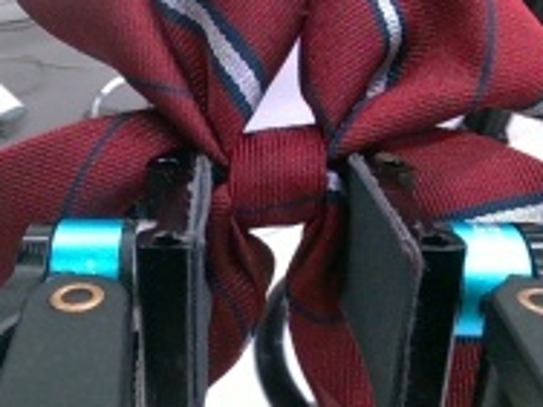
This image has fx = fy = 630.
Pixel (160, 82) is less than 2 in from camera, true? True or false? false
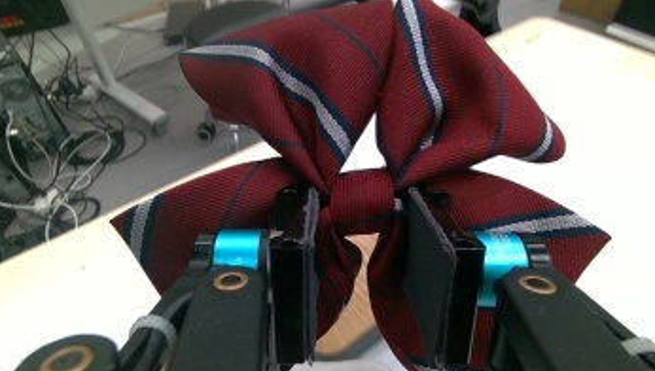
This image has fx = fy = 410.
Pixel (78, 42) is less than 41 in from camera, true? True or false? false
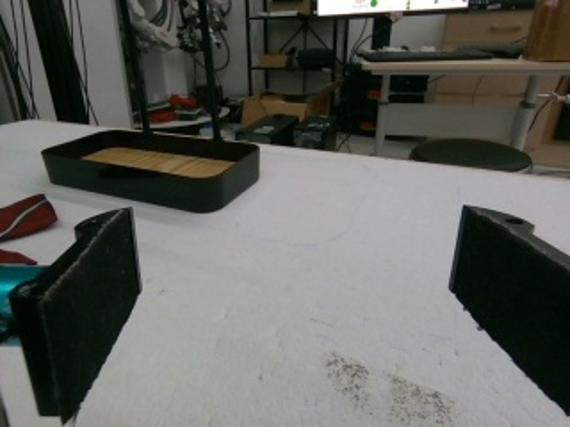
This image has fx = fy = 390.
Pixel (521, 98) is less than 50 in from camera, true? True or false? false
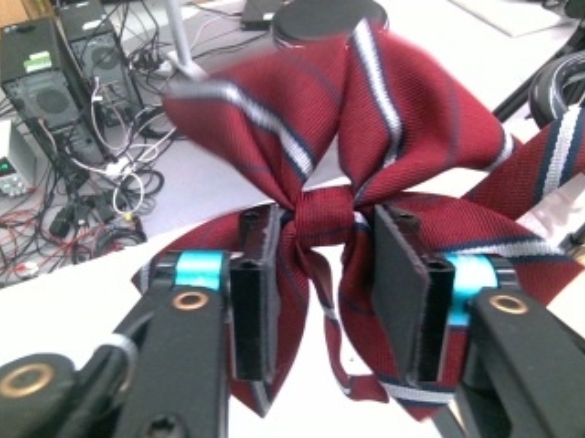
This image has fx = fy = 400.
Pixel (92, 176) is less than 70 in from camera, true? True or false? true
